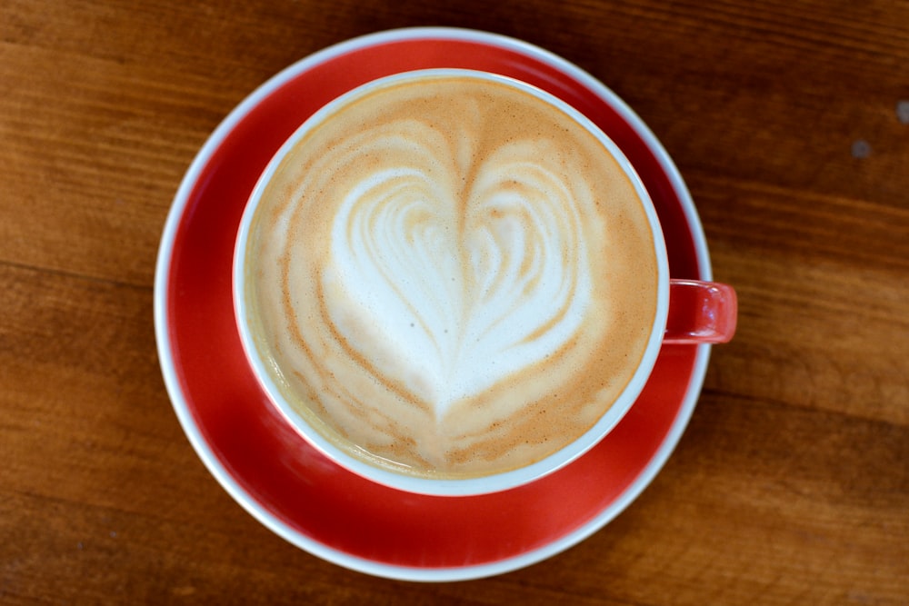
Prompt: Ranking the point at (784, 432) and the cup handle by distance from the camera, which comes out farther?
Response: The point at (784, 432).

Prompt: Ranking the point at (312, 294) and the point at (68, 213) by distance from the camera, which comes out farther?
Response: The point at (68, 213).

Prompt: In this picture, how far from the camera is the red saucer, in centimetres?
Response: 27.9cm.

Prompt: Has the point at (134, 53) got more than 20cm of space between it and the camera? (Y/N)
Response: Y.

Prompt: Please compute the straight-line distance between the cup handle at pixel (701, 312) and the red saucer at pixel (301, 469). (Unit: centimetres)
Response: 11.8cm.

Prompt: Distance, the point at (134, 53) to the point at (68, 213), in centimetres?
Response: 5.2cm.

